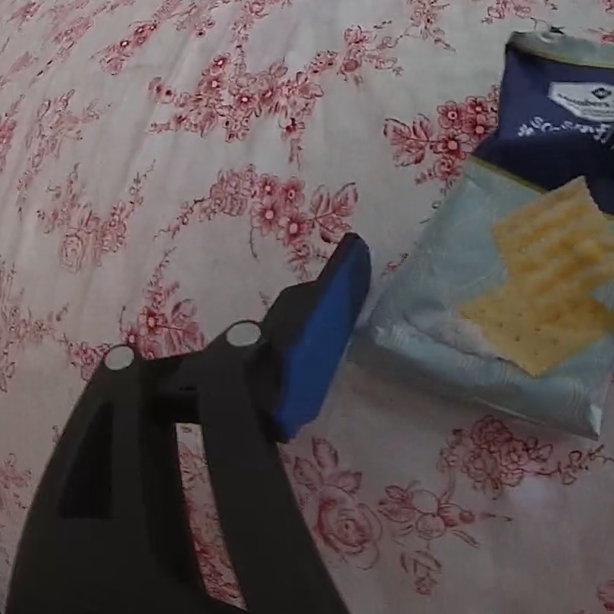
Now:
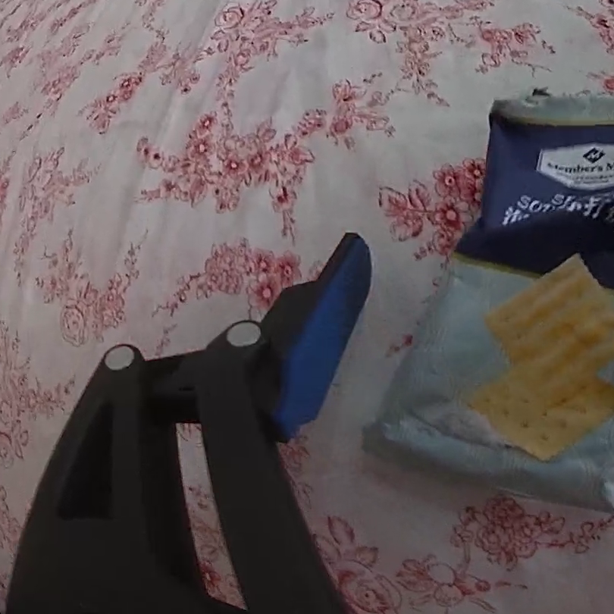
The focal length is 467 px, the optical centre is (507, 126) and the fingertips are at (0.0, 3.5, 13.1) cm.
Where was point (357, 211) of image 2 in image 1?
[362, 141]
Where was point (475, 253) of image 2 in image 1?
[489, 158]
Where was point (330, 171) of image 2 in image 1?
[339, 106]
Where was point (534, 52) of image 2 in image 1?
[537, 8]
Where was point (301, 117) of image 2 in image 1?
[313, 57]
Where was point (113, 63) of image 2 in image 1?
[127, 12]
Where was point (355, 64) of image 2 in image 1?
[366, 12]
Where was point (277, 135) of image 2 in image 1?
[288, 72]
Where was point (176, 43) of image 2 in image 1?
out of view
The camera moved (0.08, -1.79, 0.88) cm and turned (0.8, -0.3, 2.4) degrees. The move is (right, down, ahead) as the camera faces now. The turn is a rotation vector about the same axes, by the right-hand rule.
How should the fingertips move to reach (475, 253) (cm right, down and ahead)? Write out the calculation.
Same point in image 1: (489, 158)
Lens distortion: small
Corrected for the turn = (489, 158) rotated by (-0.8, 0.3, -2.4) degrees = (493, 165)
Disparity in y = 165 - 253 = -88 px
Pixels from centre = 165 - 126 = 39 px
Depth = (focal length * move down - pixels from centre * move ahead) / disparity = (467 * (-1.79) - 39 * 0.88) / (-88) = (-835.93 - 34.32) / (-88) = -870.25 / (-88) = 9.9 cm
Right of the camera = (x - centre x) * depth / focal length = (475 - 507) * 9.9 / 467 = -0.7 cm
Down from the camera = (y - centre y) * depth / focal length = (253 - 126) * 9.9 / 467 = 2.7 cm
From the fingertips = (right, down, depth) - fingertips = (-0.7, 2.7, 9.9) - (0.0, 3.5, 13.1) = (-0.7, -0.8, -3.2) cm
Between the fingers? maybe
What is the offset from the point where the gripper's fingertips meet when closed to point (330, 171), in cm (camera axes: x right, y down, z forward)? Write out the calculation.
Same point in image 1: (339, 106)
Lens distortion: too large to triangulate
Estimated depth ≈ 14.8 cm
Right of the camera ≈ -5.9 cm
Down from the camera ≈ 1.5 cm
From the fingertips = (right, down, depth) - fingertips = (-5.9, 1.5, 14.8) - (0.0, 3.5, 13.1) = (-5.9, -2.0, 1.7) cm
Between the fingers? no
